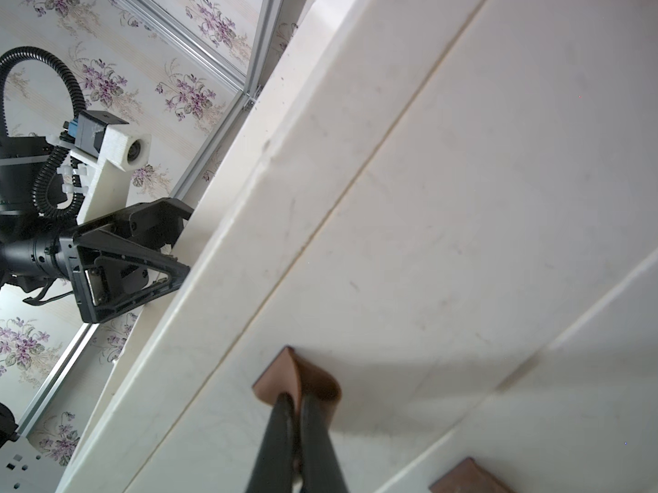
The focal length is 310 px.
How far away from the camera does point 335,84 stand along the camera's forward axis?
0.211 ft

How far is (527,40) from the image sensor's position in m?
0.063

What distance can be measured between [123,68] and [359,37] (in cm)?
89.1

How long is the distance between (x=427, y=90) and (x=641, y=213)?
0.186ft

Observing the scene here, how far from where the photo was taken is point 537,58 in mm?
64

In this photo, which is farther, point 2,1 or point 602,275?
point 2,1

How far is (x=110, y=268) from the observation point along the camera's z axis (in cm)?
21.5

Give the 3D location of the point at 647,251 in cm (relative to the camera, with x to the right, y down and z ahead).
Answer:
(7.5, 0.1, 8.3)

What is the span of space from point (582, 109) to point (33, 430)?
97.3cm

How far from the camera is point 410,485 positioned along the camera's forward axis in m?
0.123

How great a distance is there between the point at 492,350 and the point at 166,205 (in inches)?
11.71

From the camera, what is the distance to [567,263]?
0.275 feet

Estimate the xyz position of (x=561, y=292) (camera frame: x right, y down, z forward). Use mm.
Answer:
(59, 11, 88)

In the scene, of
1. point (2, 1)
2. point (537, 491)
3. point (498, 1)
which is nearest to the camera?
point (498, 1)

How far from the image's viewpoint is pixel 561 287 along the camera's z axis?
0.285 ft

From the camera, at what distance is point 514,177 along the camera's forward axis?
74mm

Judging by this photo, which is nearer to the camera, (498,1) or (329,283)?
(498,1)

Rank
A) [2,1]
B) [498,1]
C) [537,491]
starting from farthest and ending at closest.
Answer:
[2,1], [537,491], [498,1]

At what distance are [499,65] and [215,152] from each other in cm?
80.9

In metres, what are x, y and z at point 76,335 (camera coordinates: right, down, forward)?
(-0.570, 0.187, 0.634)

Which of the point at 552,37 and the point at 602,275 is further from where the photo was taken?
the point at 602,275

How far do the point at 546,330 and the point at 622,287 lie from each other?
0.063ft

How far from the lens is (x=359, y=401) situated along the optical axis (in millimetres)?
106
